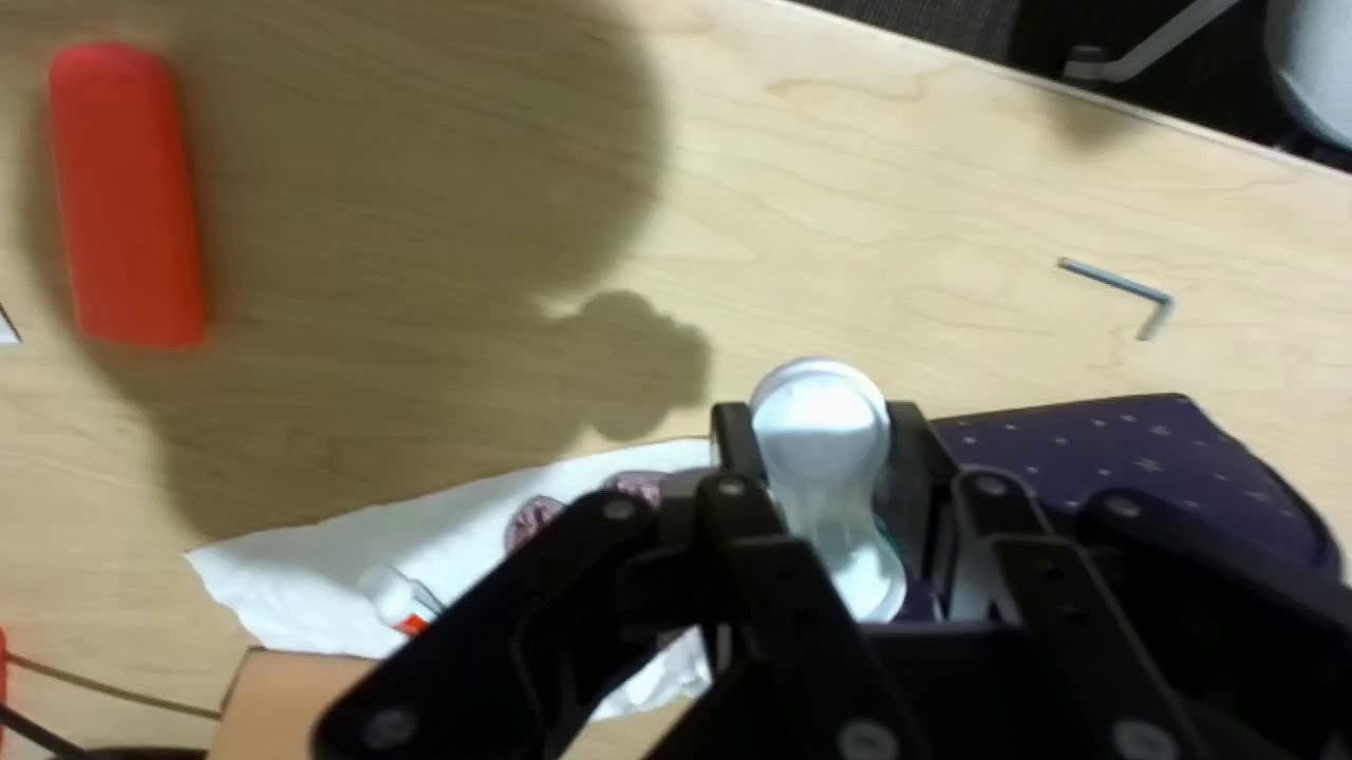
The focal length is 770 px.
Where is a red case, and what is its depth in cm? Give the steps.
Location: (124, 186)
Edges: (106, 44), (145, 344)
Span in the image = sqrt((145 - 106)^2 + (344 - 44)^2) = 303 px
Real span: about 10.3 cm
Distance = focal length * real span / span in the image = 770 * 10.3 / 303 = 26.2 cm
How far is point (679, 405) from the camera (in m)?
0.343
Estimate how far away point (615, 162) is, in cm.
28.7
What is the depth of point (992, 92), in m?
0.282
